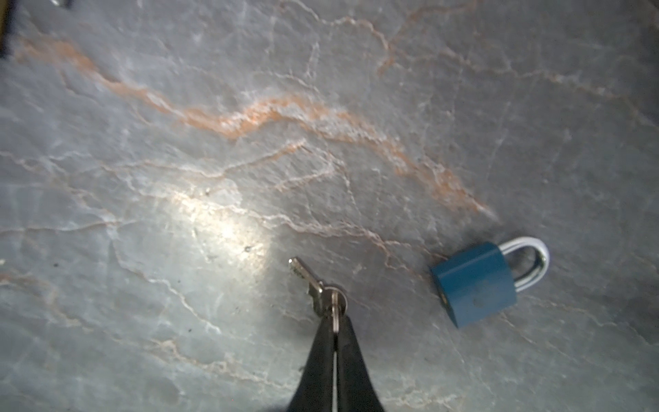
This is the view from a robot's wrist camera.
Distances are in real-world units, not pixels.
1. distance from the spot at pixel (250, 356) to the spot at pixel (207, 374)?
2.2 cm
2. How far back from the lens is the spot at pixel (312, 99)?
8.1 cm
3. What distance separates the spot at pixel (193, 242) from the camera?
9.0 cm
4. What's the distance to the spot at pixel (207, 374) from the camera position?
10.2 cm
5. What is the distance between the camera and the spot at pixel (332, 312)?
9.5 cm
